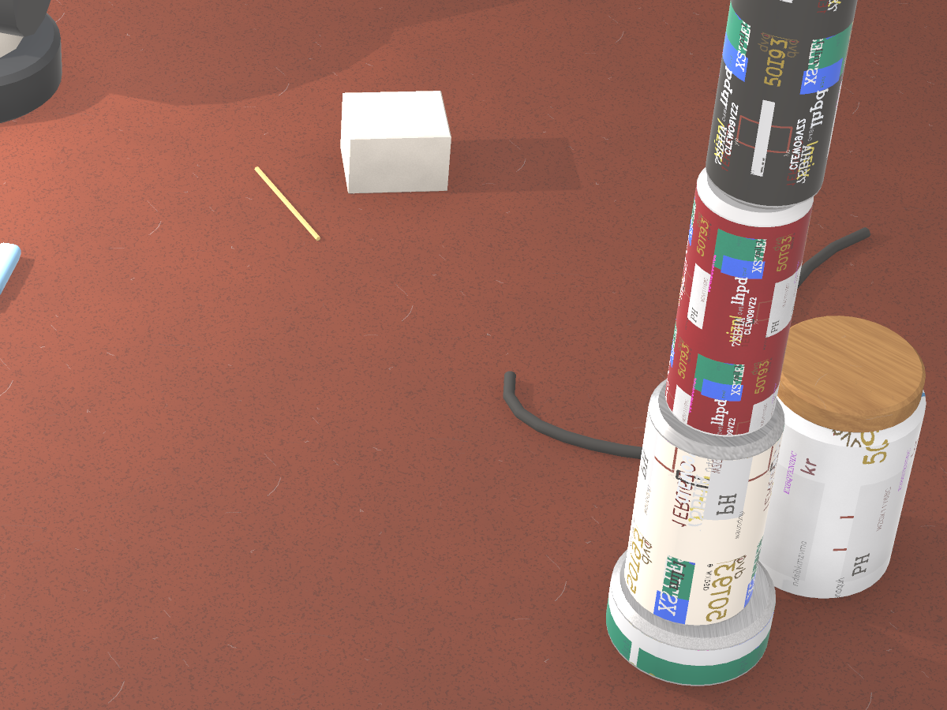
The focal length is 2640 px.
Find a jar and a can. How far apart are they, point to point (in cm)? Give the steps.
Jar: pixel (841, 455), depth ≈ 132.5 cm
Can: pixel (734, 312), depth ≈ 120.0 cm
Difference across the image ≈ 9.7 cm
Depth difference = 132.5 − 120.0 = 12.5 cm
Total distance = √(difference across the image² + depth difference²) = √(9.7² + 12.5²) = 15.8 cm
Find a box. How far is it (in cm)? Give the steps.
Position in the image: (394, 142)
Edges: (341, 143), (450, 140)
Size in the image = √((450 − 341)² + (143 − 140)²) = 109 px
Real size ≈ 7.0 cm
Depth = focal length × real size / size in the image = 2640 × 7.0 / 109 = 169.5 cm
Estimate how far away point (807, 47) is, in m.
1.11
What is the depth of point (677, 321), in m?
1.24
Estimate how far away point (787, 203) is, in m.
1.16
